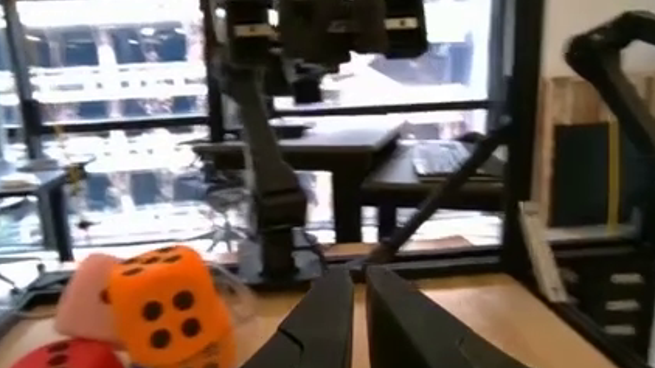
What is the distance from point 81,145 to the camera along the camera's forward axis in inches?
120.10

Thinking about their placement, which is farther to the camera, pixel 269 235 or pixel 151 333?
pixel 269 235

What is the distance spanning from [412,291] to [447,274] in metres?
0.753

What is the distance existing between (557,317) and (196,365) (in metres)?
0.480

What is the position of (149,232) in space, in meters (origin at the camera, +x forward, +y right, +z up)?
(3.190, -1.153, -0.312)

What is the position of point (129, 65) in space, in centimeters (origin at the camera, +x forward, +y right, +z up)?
(299.5, -119.7, 71.1)

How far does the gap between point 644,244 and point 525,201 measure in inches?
8.29

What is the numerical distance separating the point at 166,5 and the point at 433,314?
3.238 meters

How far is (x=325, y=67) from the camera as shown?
1.552ft

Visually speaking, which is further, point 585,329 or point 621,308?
point 621,308

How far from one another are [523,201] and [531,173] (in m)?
0.043

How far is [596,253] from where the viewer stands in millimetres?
787

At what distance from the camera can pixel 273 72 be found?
49.9 cm

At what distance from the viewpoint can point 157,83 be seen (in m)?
3.027

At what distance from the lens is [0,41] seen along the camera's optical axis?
291.0 cm

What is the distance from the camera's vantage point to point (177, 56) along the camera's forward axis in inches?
118.58

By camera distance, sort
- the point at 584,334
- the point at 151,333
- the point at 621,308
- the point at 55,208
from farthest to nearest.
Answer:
the point at 55,208 → the point at 621,308 → the point at 584,334 → the point at 151,333

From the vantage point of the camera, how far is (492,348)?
0.069 meters

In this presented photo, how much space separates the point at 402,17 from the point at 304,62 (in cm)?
9.7

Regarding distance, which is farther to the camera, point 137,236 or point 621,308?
point 137,236

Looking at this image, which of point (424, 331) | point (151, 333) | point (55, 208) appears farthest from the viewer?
point (55, 208)

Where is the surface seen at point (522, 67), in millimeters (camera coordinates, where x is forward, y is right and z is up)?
(718, 271, 162)

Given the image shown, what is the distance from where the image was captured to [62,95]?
9.804 ft
